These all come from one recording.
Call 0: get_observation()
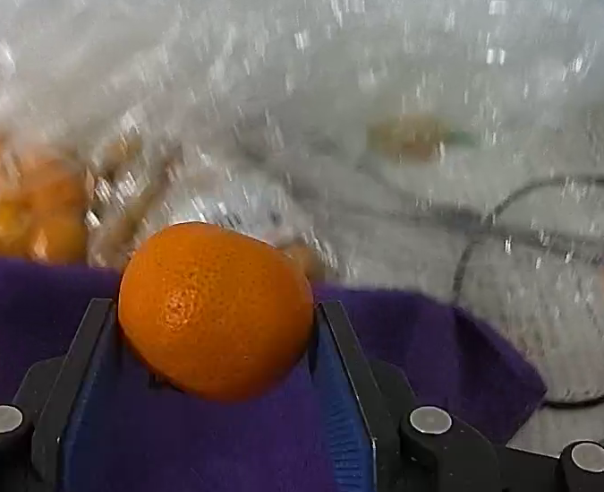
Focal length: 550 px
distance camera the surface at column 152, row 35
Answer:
Around 0.267 meters.
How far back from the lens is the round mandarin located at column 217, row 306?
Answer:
Around 0.101 meters.
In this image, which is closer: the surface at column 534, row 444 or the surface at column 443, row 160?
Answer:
The surface at column 534, row 444.
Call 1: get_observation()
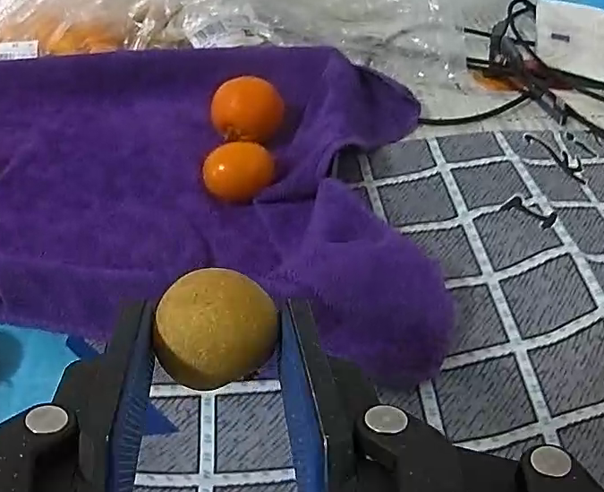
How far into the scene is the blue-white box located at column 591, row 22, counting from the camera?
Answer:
Around 0.345 meters.
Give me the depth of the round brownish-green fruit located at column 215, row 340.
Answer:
Around 0.106 meters.
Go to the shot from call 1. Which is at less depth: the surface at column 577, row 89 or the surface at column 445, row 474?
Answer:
The surface at column 445, row 474.
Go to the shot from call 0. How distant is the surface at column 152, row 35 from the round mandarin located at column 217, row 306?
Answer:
Around 0.214 meters.
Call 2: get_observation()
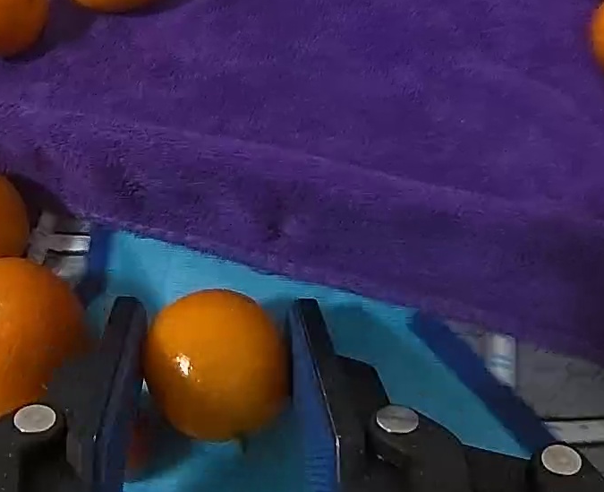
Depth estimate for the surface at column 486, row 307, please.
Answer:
Around 0.122 meters.
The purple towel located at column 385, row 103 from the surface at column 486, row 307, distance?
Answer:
Around 0.070 meters.
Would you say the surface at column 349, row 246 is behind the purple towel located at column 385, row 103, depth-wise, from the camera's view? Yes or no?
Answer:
No.
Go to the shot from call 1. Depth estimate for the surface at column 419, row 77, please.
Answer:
Around 0.371 meters.
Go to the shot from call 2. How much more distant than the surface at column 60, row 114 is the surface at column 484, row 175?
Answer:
Around 0.022 meters.
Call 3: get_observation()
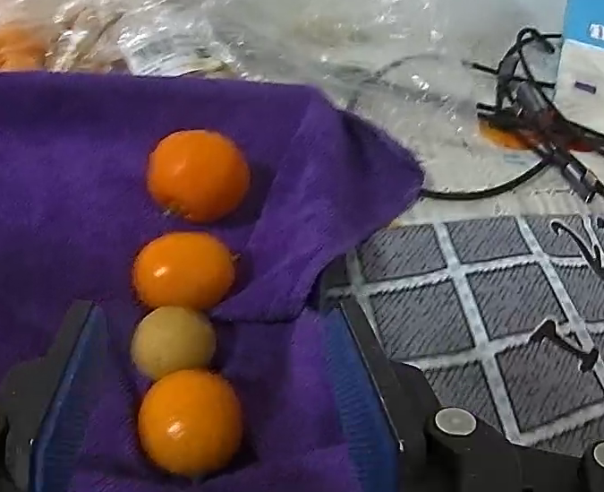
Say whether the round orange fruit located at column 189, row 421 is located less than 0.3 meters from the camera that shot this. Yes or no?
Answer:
Yes.
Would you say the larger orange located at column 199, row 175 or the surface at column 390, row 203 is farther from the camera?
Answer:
The surface at column 390, row 203.
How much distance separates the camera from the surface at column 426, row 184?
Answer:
Around 0.274 meters.
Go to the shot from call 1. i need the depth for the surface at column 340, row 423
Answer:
Around 0.083 meters.
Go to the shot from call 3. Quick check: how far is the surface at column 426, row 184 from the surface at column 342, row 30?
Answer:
Around 0.128 meters.
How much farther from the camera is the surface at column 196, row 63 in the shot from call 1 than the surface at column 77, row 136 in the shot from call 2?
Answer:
0.232 meters.
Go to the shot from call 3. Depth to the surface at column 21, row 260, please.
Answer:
Around 0.215 meters.
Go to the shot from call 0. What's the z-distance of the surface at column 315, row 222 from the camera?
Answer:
Around 0.245 meters.
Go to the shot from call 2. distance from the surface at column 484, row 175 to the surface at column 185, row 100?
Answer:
Around 0.093 meters.
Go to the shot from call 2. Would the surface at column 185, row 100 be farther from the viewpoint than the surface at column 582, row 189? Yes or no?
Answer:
Yes.
